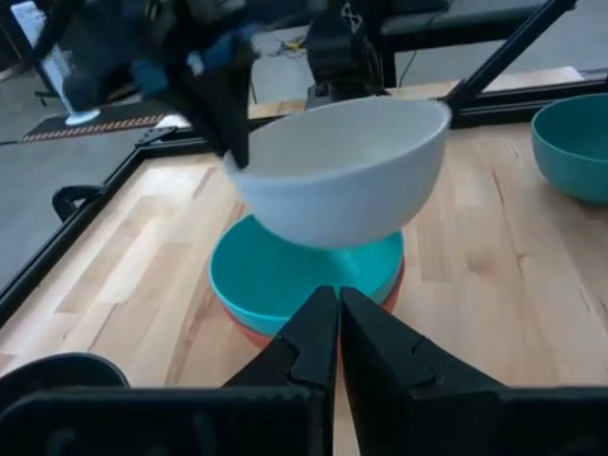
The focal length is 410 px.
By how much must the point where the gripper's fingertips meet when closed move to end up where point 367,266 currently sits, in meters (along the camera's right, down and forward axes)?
(0.046, 0.013, 0.242)

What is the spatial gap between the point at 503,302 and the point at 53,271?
1.662ft

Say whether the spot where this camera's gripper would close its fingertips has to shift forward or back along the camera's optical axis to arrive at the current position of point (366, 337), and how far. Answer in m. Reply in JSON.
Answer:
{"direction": "back", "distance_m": 0.035}

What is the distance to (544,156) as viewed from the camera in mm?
414

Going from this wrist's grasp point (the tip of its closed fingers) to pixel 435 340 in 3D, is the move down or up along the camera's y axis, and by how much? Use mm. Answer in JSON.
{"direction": "down", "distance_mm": 72}

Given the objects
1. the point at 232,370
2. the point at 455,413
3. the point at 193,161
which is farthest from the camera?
the point at 193,161

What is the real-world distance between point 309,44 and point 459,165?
0.247 m

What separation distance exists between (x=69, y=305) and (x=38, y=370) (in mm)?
168

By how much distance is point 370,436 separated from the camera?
0.245 feet

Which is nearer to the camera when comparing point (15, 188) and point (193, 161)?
point (193, 161)

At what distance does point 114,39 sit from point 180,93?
5.9 cm

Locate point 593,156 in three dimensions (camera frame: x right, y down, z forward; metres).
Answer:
(0.330, -0.082, 0.469)

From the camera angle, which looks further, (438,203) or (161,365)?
(438,203)

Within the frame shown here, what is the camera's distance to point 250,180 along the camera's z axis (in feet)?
0.772

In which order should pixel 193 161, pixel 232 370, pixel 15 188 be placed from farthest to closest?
pixel 15 188 → pixel 193 161 → pixel 232 370

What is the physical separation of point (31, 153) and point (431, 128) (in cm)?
361.5

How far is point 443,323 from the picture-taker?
34.6 cm

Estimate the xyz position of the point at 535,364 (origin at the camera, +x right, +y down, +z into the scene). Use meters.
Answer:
(0.172, 0.101, 0.304)

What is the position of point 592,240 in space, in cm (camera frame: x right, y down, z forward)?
(27.1, 1.1, 38.6)

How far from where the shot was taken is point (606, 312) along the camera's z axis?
1.066ft

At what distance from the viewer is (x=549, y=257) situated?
38.0cm

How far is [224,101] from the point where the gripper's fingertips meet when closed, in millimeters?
196

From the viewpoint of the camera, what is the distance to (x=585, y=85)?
58.0cm

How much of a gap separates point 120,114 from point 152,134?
300.5cm

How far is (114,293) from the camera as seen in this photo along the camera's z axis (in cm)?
45.3

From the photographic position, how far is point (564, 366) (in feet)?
0.977

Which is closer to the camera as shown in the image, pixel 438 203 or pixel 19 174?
pixel 438 203
